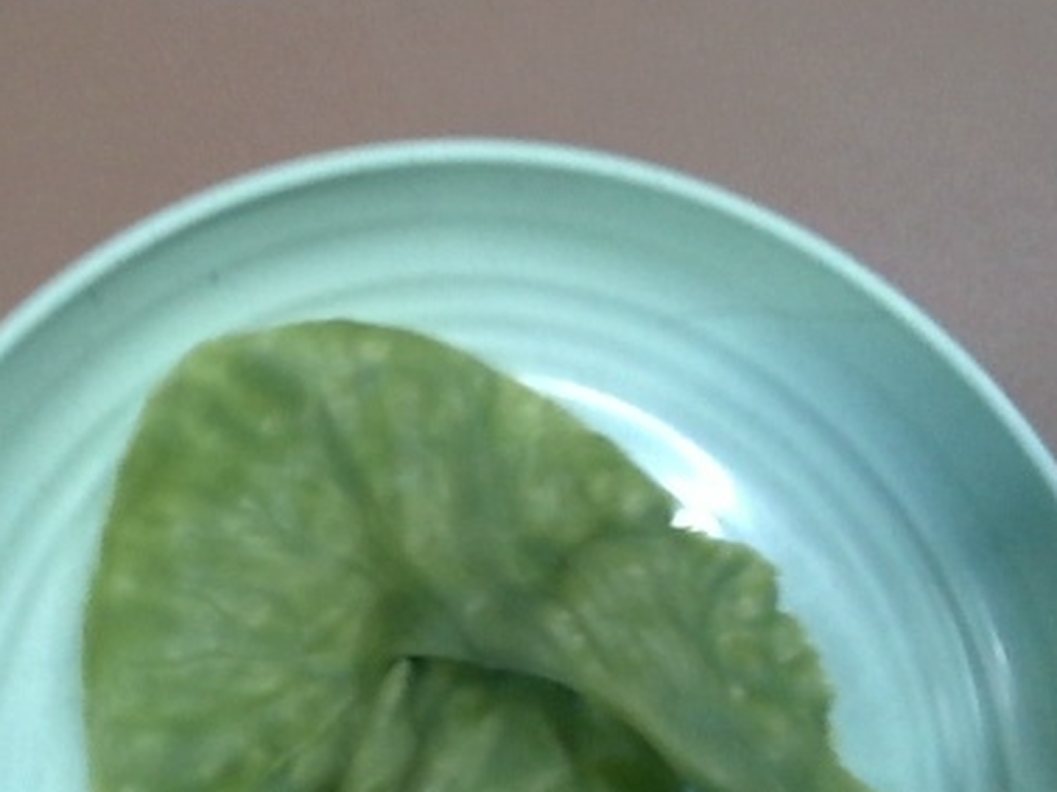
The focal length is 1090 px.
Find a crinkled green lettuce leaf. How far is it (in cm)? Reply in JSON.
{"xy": [390, 594], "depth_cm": 16.3}
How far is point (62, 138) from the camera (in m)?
0.188
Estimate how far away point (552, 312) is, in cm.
17.7
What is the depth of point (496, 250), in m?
0.174
